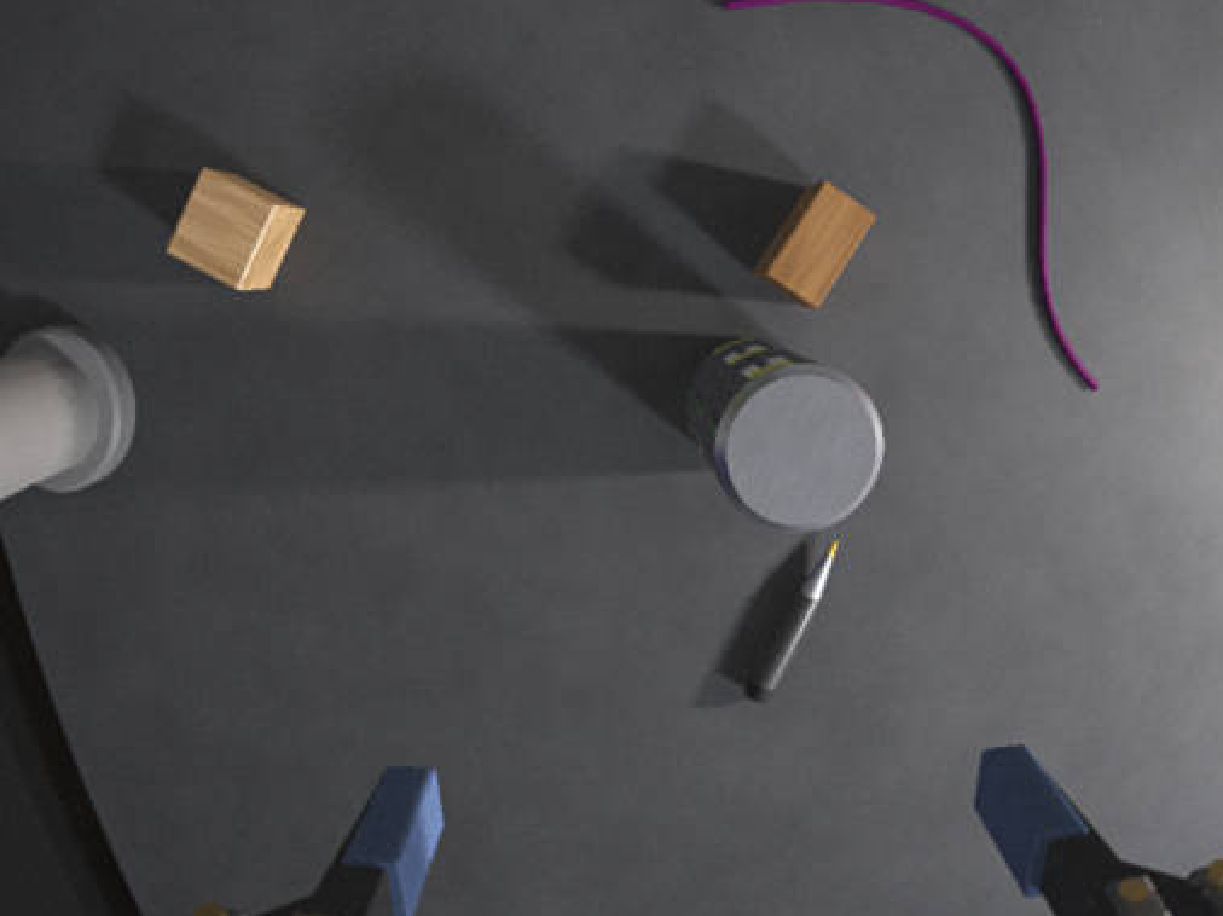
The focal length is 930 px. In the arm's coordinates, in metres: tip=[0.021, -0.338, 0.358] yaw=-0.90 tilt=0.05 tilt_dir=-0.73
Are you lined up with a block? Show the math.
Block: pixel (813, 245)
Going straight down, the gripper lands at: (636, 441)
Error right in the picture ≈ 0.082 m
Error up in the picture ≈ 0.096 m
Picture right, in the arm's axes = (cos(yaw), sin(yaw)) = (cos(-0.90), sin(-0.90)) = (0.622, -0.783)
Picture up, in the arm's axes = (-sin(yaw), cos(yaw)) = (0.783, 0.622)
Move = error right * picture right + error up * picture up = 0.082 * (0.622, -0.783) + 0.096 * (0.783, 0.622) = (0.126, -0.004) m
Goal = tip + move = (0.021, -0.338) + (0.126, -0.004) = (0.147, -0.342) m
Distance to move = sqrt(0.126^2 + (-0.004)^2) = 0.126 m
Lined up (within 0.02 m)? 0.126 >= 0.02, so no
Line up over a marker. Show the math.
Marker: pixel (789, 632)
Going straight down, the gripper lands at: (636, 441)
Error right in the picture ≈ 0.076 m
Error up in the picture ≈ -0.102 m
Picture right, in the arm's axes = (cos(yaw), sin(yaw)) = (cos(-0.90), sin(-0.90)) = (0.622, -0.783)
Picture up, in the arm's axes = (-sin(yaw), cos(yaw)) = (0.783, 0.622)
Move = error right * picture right + error up * picture up = 0.076 * (0.622, -0.783) + (-0.102) * (0.783, 0.622) = (-0.033, -0.123) m
Goal = tip + move = (0.021, -0.338) + (-0.033, -0.123) = (-0.012, -0.461) m
Distance to move = sqrt((-0.033)^2 + (-0.123)^2) = 0.127 m
Lined up before moving (within 0.02 m)? 0.127 >= 0.02, so no
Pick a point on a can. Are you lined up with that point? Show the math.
Can: pixel (784, 433)
Going straight down, the gripper lands at: (636, 441)
Error right in the picture ≈ 0.051 m
Error up in the picture ≈ 0.024 m
Picture right, in the arm's axes = (cos(yaw), sin(yaw)) = (cos(-0.90), sin(-0.90)) = (0.622, -0.783)
Picture up, in the arm's axes = (-sin(yaw), cos(yaw)) = (0.783, 0.622)
Move = error right * picture right + error up * picture up = 0.051 * (0.622, -0.783) + 0.024 * (0.783, 0.622) = (0.051, -0.025) m
Goal = tip + move = (0.021, -0.338) + (0.051, -0.025) = (0.072, -0.363) m
Distance to move = sqrt(0.051^2 + (-0.025)^2) = 0.057 m
Lined up (within 0.02 m)? 0.057 >= 0.02, so no
